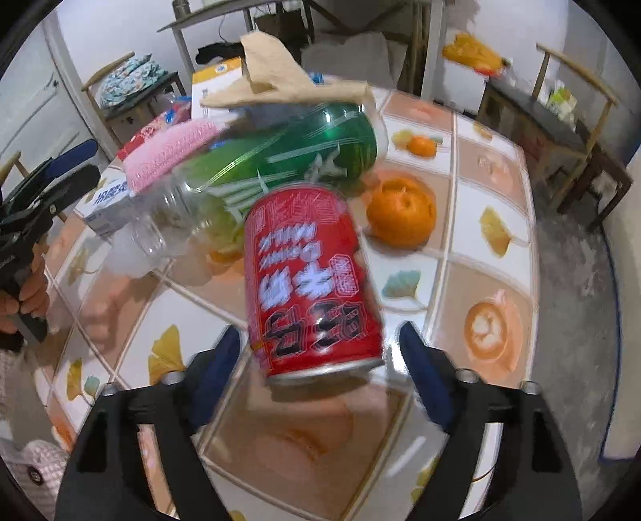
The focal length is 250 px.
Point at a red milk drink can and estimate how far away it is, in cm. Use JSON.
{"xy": [312, 276], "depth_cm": 10.0}
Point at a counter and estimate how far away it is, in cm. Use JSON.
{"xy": [481, 241], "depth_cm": 17.3}
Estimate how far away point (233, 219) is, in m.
0.150
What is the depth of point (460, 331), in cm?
14.1
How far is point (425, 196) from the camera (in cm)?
15.7
